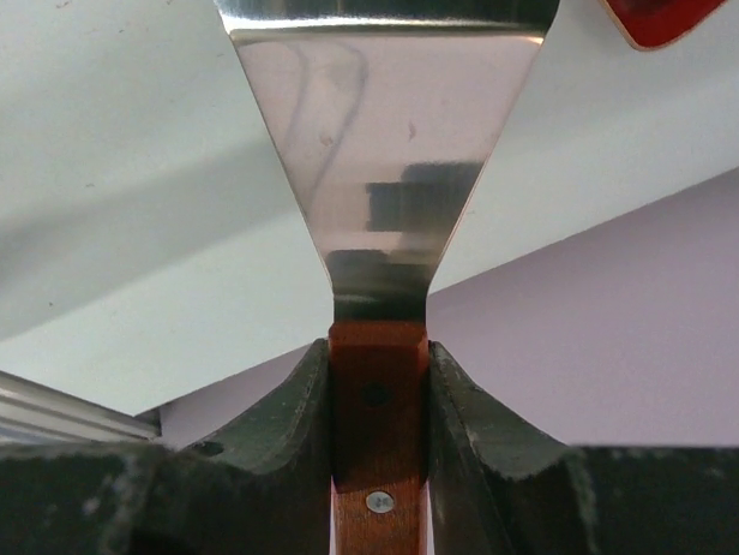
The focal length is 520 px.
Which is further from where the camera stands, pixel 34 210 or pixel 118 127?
pixel 34 210

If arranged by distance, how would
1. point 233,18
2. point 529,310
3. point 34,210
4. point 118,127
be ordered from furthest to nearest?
point 529,310 → point 34,210 → point 118,127 → point 233,18

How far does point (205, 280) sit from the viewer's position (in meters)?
0.378

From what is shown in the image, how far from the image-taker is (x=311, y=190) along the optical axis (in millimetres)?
106

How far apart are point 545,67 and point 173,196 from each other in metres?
0.232

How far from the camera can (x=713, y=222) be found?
505 millimetres

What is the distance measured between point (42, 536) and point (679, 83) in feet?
1.386

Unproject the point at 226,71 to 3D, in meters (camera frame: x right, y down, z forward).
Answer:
(-0.068, -0.098, 0.248)

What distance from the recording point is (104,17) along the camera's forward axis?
213 mm

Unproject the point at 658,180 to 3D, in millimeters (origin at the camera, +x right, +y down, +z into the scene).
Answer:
(255, -85, 447)

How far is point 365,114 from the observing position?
0.309 feet

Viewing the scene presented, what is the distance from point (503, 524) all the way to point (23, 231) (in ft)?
1.055

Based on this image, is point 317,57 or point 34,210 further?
point 34,210

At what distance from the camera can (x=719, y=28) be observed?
12.52 inches

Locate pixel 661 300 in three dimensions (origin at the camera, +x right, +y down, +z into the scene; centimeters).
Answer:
(28.1, 2.3, 48.6)

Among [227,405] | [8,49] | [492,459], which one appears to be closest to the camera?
[492,459]

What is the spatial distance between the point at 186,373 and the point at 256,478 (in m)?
0.461

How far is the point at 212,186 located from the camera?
30.6cm

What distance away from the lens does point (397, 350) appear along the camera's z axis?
0.116 metres

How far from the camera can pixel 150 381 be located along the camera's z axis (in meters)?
0.476

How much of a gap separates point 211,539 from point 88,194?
28.6 centimetres

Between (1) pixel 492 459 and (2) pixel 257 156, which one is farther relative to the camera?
(2) pixel 257 156

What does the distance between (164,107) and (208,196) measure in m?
0.066
